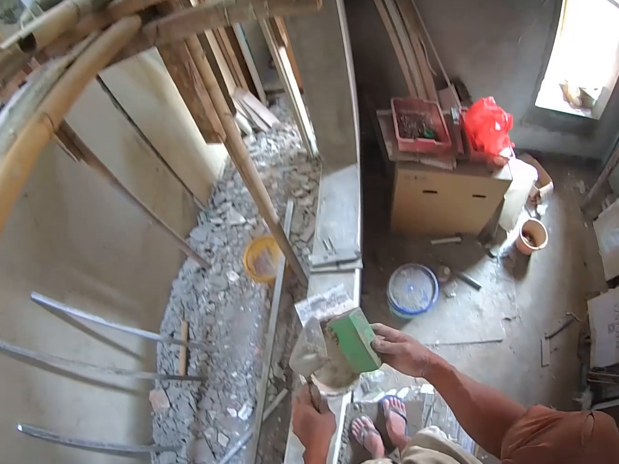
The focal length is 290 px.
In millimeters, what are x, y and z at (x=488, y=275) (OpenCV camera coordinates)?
(1267, 309, 1738)

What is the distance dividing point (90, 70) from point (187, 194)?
1942mm

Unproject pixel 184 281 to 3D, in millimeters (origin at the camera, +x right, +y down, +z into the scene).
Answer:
(-944, 388, 2035)

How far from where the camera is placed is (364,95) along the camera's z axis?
184.8 cm

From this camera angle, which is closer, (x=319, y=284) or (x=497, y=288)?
(x=319, y=284)

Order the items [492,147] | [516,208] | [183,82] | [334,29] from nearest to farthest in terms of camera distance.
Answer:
[183,82] → [334,29] → [492,147] → [516,208]

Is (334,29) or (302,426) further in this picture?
(334,29)

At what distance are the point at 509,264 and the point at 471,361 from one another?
74.7 centimetres

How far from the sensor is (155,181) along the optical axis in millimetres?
1870

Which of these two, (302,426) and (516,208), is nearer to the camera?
(302,426)

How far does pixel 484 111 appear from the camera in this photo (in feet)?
3.840

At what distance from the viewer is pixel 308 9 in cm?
42.1

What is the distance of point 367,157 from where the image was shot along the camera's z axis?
2.082 m

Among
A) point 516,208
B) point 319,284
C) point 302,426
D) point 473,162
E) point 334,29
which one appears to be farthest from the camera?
point 516,208

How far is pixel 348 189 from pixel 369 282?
3.044 ft

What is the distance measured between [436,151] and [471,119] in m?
0.293

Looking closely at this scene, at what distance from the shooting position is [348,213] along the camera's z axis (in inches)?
46.18

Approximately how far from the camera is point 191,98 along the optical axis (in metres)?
0.664

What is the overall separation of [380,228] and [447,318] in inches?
31.78

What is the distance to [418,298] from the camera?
1.521 m

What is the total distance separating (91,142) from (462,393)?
207.3 cm

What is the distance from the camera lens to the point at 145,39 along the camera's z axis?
1.602ft

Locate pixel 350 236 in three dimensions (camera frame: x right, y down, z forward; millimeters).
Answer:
(160, 19, 1119)
